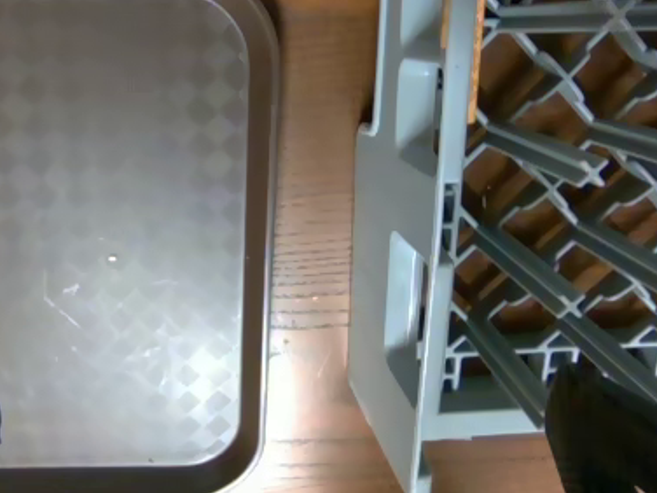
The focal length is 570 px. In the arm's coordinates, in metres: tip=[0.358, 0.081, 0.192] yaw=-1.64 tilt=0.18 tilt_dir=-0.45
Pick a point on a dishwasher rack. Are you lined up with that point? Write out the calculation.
Dishwasher rack: at (421, 158)
Where the gripper would land: (235, 171)
Offset right in the image ≈ 0.068 m
Offset up in the image ≈ 0.022 m
Image right, in the arm's axes = (cos(yaw), sin(yaw)) = (cos(-1.64), sin(-1.64)) = (-0.069, -0.998)
Image up, in the arm's axes = (-sin(yaw), cos(yaw)) = (0.998, -0.069)
Move = offset right · image right + offset up · image up = 0.068 · (-0.069, -0.998) + 0.022 · (0.998, -0.069) = (0.017, -0.069) m
Goal = tip + move = (0.358, 0.081) + (0.017, -0.069) = (0.375, 0.012) m
Distance to move = √(0.017² + (-0.069)²) = 0.071 m
Lined up (within 0.02 m)? 0.071 ≥ 0.02, so no
